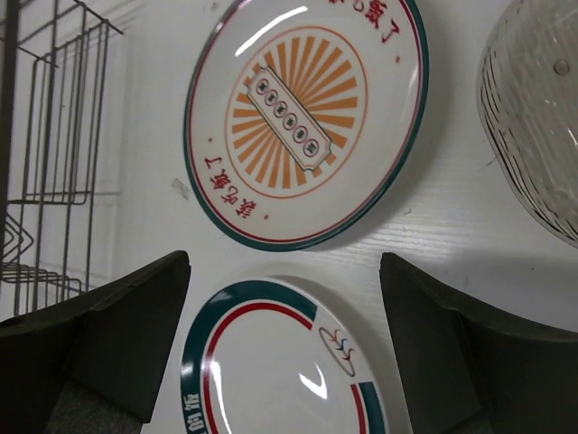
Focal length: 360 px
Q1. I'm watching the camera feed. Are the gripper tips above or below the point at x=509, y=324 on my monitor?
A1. above

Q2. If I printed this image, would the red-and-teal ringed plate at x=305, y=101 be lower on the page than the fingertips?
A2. no

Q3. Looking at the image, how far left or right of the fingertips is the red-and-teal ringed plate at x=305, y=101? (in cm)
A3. 1.1 cm to the right

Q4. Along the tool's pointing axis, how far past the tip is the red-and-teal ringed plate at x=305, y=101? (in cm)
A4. 14.3 cm

